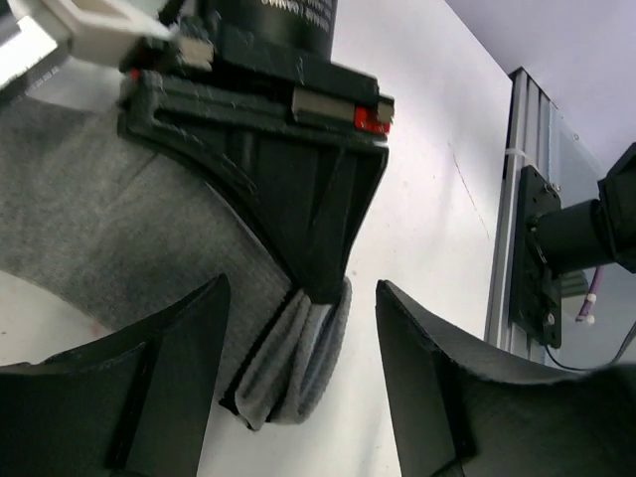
How far left or right of the fingertips is the tightly grey sock at (109, 226)? Round it.
Answer: left 9 centimeters
How much farther forward along the gripper's pointing direction is the tightly grey sock at (109, 226) than the fingertips? Round it.
Answer: 4 centimeters
